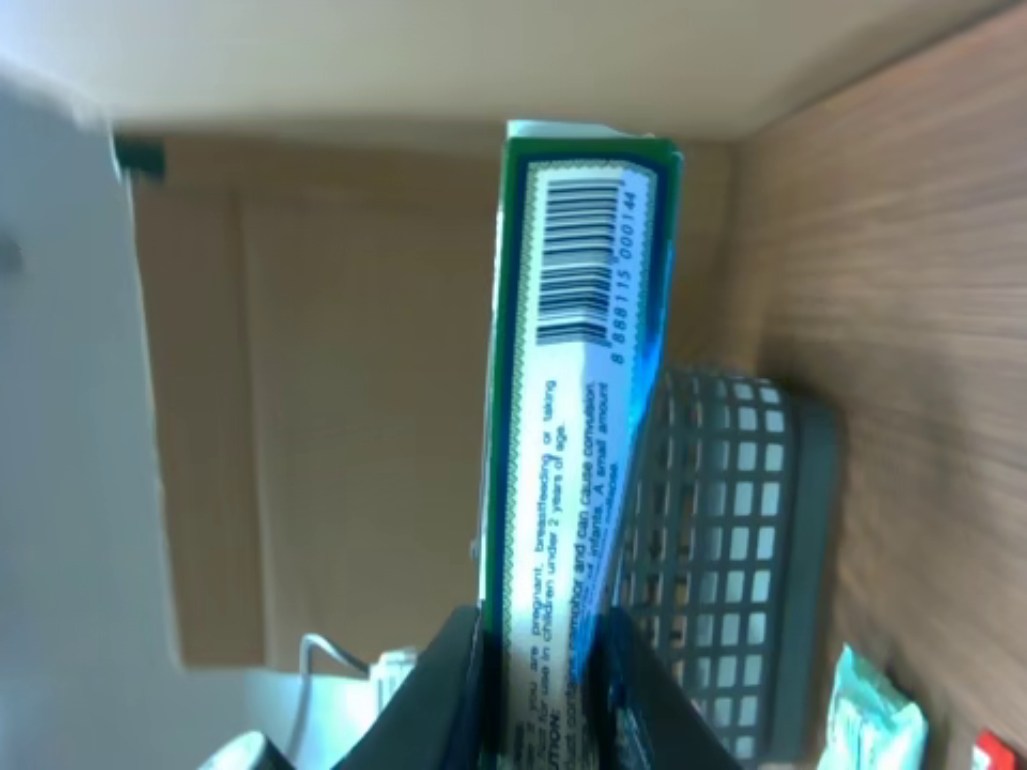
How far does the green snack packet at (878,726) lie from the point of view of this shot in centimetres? 41.7 cm
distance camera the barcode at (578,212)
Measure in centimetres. 8.0 cm
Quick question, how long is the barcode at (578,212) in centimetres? 1.8 cm
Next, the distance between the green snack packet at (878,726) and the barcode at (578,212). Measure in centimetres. 45.2 cm
